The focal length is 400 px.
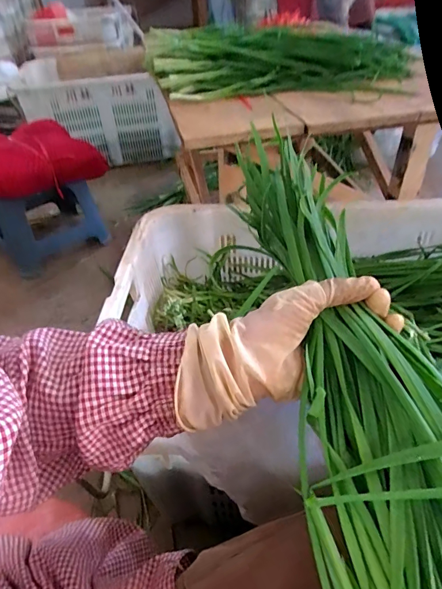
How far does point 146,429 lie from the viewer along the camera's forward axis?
25.5 cm

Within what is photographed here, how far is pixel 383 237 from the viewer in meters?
0.72

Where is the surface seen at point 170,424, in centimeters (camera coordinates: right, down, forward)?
(-3.2, 8.3, 25.5)

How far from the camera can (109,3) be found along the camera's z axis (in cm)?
213.7

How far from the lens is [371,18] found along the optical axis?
1.48 metres

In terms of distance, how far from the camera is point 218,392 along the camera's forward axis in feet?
0.80

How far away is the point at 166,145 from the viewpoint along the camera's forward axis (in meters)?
1.72

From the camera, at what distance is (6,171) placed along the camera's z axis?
1006 mm

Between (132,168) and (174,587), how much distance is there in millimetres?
1748

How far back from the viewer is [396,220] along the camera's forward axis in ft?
2.31

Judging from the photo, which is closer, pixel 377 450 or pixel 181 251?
pixel 377 450

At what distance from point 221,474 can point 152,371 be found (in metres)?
0.19

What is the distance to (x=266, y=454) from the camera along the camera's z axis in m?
0.36

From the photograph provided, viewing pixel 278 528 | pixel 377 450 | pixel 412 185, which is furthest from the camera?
pixel 412 185

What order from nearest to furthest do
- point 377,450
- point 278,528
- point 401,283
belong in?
1. point 377,450
2. point 278,528
3. point 401,283

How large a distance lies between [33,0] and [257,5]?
1.27m

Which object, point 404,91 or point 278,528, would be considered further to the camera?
point 404,91

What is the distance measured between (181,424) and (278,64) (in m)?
0.70

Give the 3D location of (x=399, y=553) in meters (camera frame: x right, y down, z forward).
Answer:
(0.090, 0.130, 0.200)

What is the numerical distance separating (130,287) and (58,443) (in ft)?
1.19

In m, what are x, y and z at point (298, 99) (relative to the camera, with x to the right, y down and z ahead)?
(0.135, -0.337, 0.688)

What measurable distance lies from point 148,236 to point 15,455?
470mm

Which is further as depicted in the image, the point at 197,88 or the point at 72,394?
the point at 197,88
